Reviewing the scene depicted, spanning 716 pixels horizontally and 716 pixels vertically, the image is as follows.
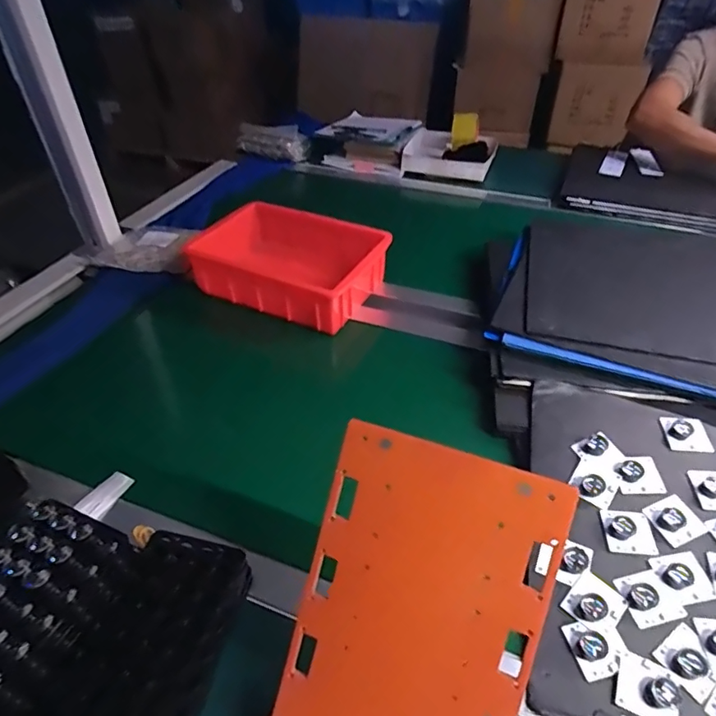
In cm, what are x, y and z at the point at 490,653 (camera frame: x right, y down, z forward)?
(8.8, 19.6, 33.5)

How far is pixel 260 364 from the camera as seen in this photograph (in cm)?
89.0

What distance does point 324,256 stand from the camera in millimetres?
872

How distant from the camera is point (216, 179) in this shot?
1190mm

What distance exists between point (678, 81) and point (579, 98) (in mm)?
994

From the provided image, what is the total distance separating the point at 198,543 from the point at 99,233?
0.68 meters

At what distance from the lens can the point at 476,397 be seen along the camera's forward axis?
0.65 meters

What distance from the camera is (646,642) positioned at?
44.3cm

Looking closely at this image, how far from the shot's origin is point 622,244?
796mm

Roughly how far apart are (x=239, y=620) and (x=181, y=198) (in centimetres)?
95.9

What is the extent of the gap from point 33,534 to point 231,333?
494mm

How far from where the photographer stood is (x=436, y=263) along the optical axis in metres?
1.25

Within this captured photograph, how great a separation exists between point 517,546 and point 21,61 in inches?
32.34

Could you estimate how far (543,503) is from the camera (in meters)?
0.33

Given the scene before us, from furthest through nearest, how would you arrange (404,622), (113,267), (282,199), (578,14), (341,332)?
(578,14) > (282,199) > (113,267) > (341,332) > (404,622)

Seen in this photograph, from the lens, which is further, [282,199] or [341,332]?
[282,199]

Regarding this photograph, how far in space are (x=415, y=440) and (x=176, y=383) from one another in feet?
2.19

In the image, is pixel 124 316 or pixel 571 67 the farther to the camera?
pixel 571 67

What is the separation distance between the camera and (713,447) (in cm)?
57.6

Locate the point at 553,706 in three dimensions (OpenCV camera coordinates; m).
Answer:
(0.161, 0.287, 0.415)

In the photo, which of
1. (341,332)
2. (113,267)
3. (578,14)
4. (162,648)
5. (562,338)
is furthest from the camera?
(578,14)

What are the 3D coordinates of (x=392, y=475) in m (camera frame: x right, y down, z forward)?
(0.024, 0.084, 0.361)

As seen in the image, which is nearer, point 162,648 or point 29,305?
point 162,648
